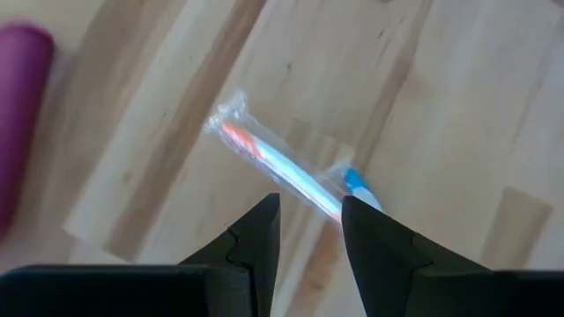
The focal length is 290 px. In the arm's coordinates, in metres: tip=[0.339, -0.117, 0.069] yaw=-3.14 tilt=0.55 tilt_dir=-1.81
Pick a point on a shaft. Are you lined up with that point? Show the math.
Shaft: at (307, 190)
Where the gripper would land: (287, 211)
Error right in the image ≈ 0.011 m
Error up in the image ≈ 0.012 m
Image right, in the arm's axes = (cos(yaw), sin(yaw)) = (cos(-3.14), sin(-3.14)) = (-1.000, -0.002)
Image up, in the arm's axes = (-sin(yaw), cos(yaw)) = (0.002, -1.000)
Move = error right × image right + error up × image up = 0.011 × (-1.000, -0.002) + 0.012 × (0.002, -1.000) = (-0.011, -0.012) m
New position = tip + move = (0.339, -0.117) + (-0.011, -0.012) = (0.328, -0.129) m
Distance to move = √((-0.011)² + (-0.012)²) = 0.016 m
Lined up (within 0.02 m)? 0.016 < 0.02, so yes
